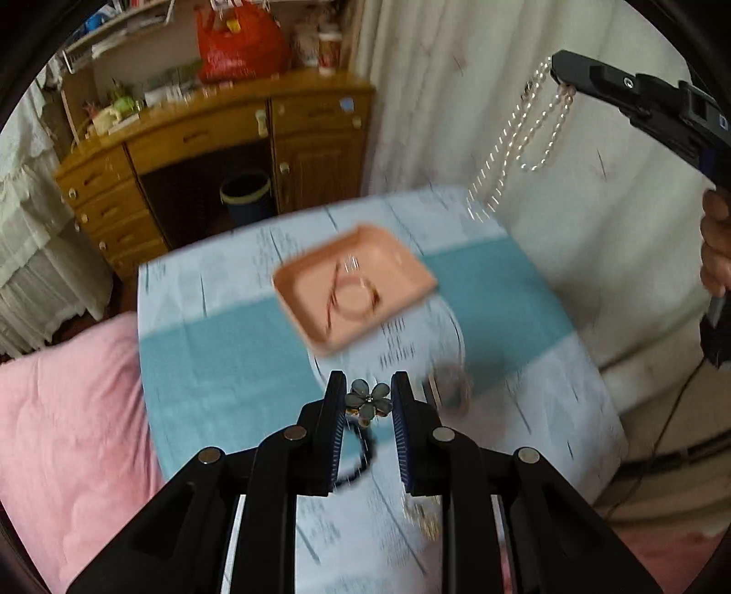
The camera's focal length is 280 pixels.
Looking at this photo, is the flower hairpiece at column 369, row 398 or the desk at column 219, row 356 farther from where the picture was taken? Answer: the desk
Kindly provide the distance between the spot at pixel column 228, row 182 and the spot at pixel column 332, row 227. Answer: 99cm
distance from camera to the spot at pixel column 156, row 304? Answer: 33cm
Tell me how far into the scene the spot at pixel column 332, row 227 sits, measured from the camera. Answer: 44cm
